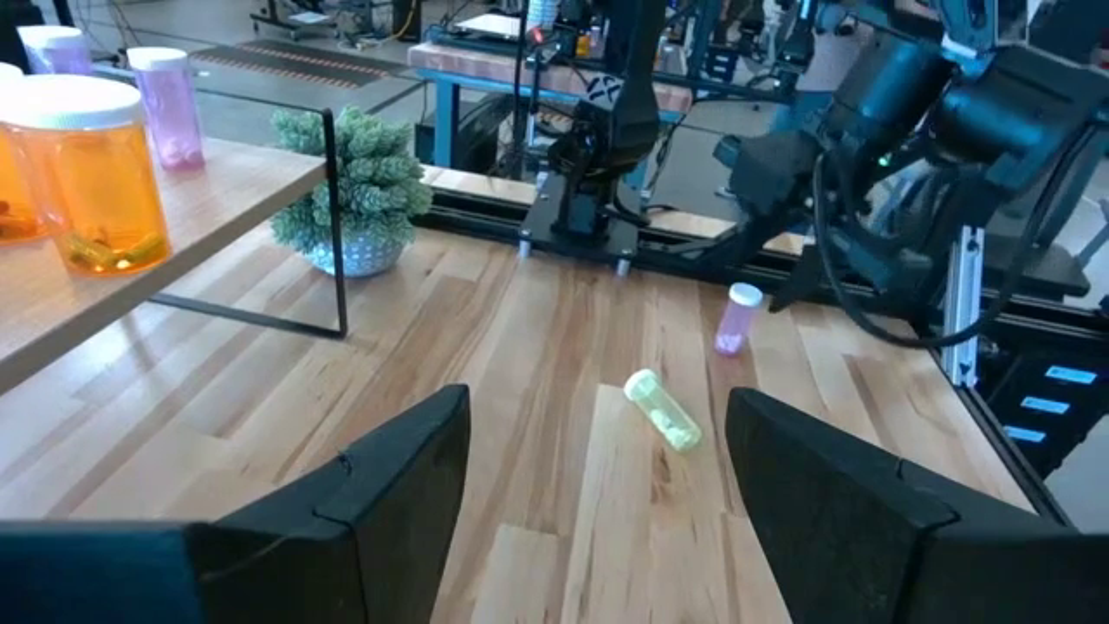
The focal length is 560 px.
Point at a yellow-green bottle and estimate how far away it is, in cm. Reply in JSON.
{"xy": [662, 411], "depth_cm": 41.2}
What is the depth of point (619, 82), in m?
0.512
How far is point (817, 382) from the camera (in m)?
0.483
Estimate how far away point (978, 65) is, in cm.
35.7
